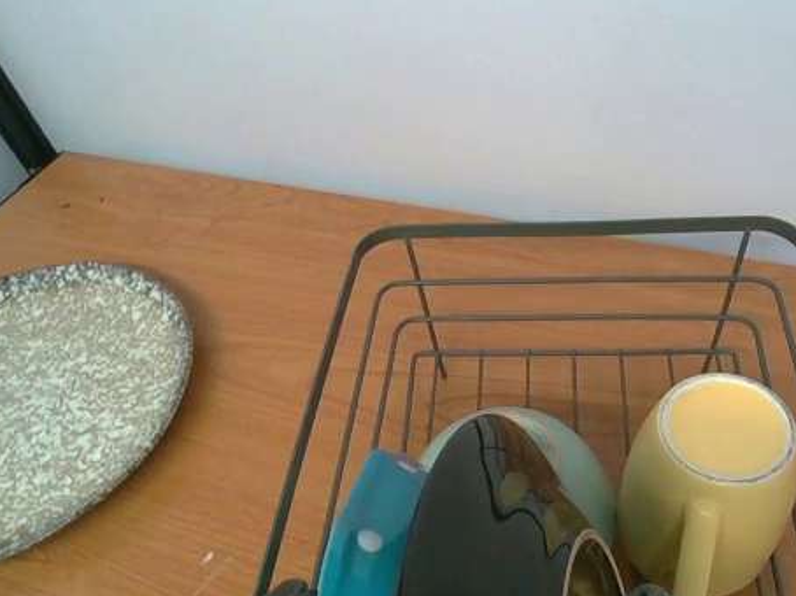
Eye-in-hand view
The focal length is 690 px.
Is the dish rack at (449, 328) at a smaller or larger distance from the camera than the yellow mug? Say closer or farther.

farther

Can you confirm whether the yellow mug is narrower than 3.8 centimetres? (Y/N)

N

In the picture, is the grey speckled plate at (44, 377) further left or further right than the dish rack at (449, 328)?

left

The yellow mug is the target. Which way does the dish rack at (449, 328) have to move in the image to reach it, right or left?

right

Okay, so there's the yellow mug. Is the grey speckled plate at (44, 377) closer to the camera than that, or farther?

farther

